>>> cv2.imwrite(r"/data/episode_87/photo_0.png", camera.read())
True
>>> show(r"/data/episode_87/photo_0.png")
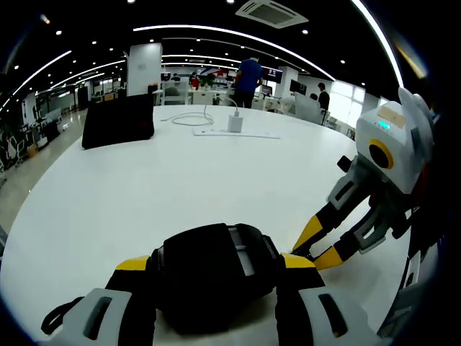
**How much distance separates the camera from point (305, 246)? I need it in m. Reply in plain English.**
0.147 meters.

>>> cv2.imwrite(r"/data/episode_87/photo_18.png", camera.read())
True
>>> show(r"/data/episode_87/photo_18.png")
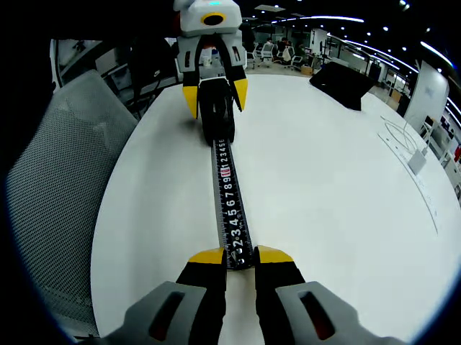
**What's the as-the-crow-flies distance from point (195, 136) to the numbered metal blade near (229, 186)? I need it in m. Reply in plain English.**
My estimate is 0.126 meters.

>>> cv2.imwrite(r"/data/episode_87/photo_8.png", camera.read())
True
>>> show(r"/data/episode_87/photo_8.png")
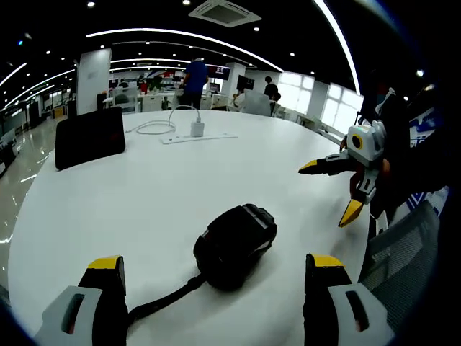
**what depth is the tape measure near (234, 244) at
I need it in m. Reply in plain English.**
0.116 meters, roughly.

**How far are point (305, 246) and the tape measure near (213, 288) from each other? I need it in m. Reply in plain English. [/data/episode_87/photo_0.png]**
About 0.136 meters.

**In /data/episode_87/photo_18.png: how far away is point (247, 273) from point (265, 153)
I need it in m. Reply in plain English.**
Looks like 0.149 meters.

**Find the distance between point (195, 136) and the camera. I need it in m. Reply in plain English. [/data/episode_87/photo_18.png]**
0.236 meters from the camera.

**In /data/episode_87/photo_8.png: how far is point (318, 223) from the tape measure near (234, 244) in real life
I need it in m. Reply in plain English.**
It comes to 0.226 meters.

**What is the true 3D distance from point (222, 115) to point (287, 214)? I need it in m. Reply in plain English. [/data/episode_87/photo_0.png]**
I'd say 0.626 meters.

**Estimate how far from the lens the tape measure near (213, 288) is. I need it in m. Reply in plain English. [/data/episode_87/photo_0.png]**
Around 0.057 meters.

